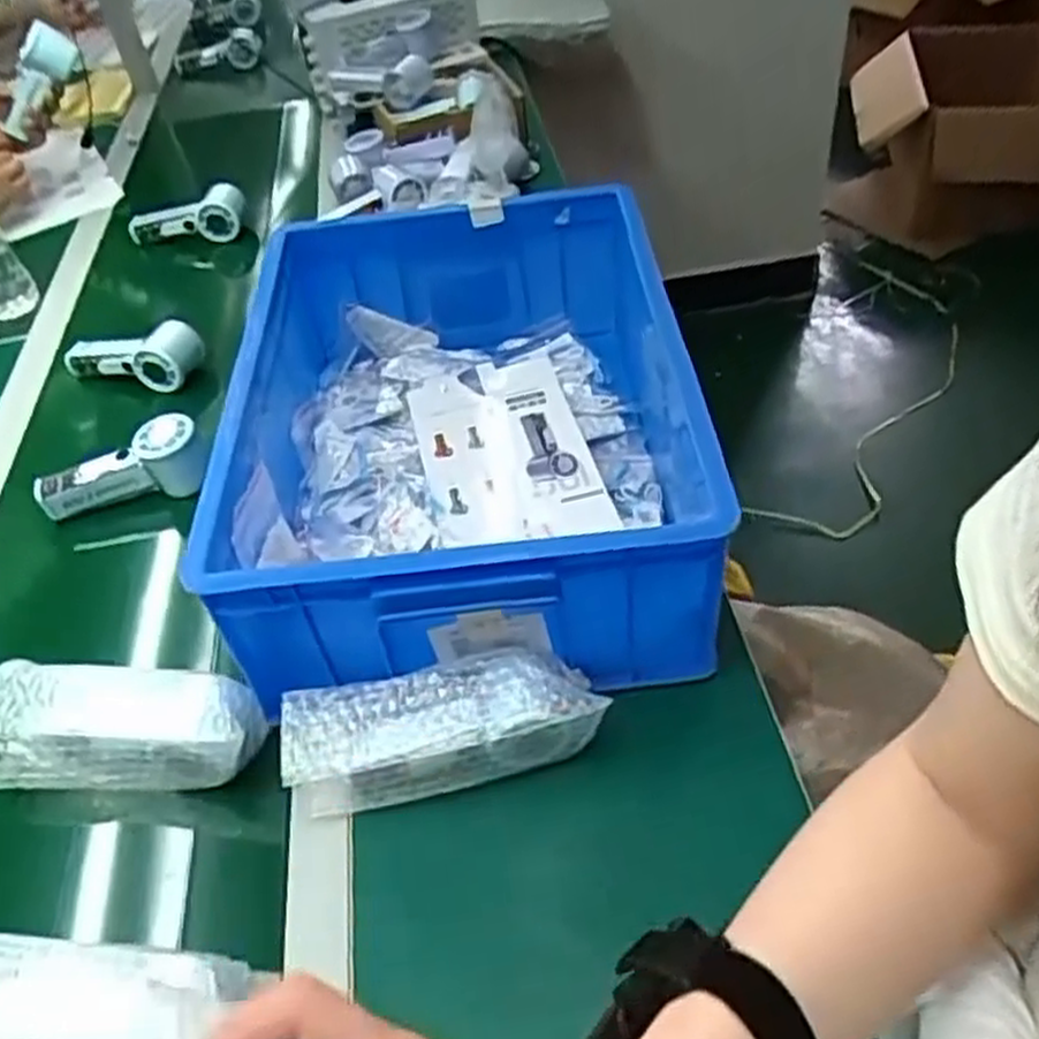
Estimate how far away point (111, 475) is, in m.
0.848
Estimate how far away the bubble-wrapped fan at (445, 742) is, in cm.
62.0
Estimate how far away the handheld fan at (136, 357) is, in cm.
100.9
